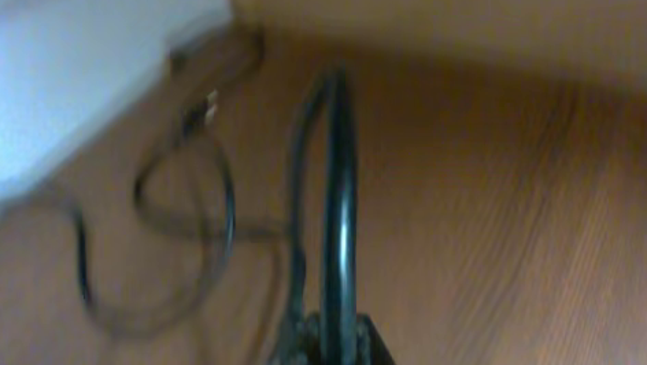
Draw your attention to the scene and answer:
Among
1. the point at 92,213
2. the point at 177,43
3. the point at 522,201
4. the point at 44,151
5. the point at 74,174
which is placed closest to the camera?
the point at 522,201

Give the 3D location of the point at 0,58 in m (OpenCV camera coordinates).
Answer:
(-0.275, -0.106, 0.385)

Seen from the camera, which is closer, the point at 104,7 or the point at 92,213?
the point at 92,213

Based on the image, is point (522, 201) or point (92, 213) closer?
point (522, 201)

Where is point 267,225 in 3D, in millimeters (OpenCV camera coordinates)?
(-41, 32, 332)

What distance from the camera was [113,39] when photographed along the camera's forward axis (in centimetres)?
46.3

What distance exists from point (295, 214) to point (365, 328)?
0.25m

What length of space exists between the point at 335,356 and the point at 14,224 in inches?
16.33

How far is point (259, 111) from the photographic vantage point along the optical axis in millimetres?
420

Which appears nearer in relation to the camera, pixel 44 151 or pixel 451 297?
pixel 451 297

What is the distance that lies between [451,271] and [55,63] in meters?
0.40

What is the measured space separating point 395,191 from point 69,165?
12.12 inches

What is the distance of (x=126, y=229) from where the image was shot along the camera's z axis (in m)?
0.36

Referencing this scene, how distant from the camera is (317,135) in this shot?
15.08 inches

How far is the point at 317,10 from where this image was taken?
0.50m

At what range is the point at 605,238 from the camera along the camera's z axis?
272 millimetres

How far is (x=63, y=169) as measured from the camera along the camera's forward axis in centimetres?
42.3

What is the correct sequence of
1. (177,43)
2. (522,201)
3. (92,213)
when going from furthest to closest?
1. (177,43)
2. (92,213)
3. (522,201)

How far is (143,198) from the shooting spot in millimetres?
377

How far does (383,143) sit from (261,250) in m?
0.13

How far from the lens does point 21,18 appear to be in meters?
0.39

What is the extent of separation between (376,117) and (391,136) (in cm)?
2.8

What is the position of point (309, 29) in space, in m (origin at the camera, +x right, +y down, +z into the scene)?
(-0.016, -0.171, 0.496)
